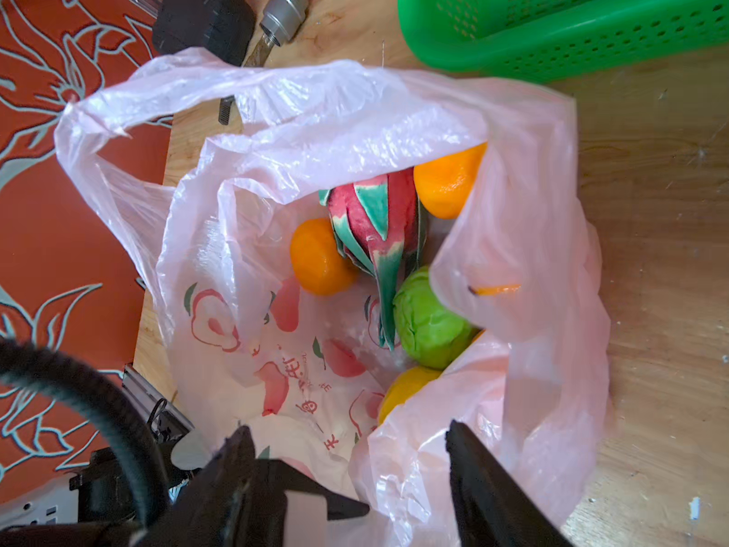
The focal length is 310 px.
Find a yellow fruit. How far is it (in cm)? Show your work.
Position in the image: (327, 272)
Opposite edges: (299, 226), (337, 292)
Size in the image = √((337 - 299)² + (292 - 226)²) = 76 px
Real size ≈ 7.0 cm
Distance from the camera = focal length × real size / size in the image = 310 × 7.0 / 76 = 28.6 cm
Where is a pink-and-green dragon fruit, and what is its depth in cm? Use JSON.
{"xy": [376, 211], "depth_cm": 23.5}
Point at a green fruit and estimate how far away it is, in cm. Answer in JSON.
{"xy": [436, 333], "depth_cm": 21.3}
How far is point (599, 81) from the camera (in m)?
0.221
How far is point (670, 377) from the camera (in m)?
0.185
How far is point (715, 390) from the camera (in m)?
0.174
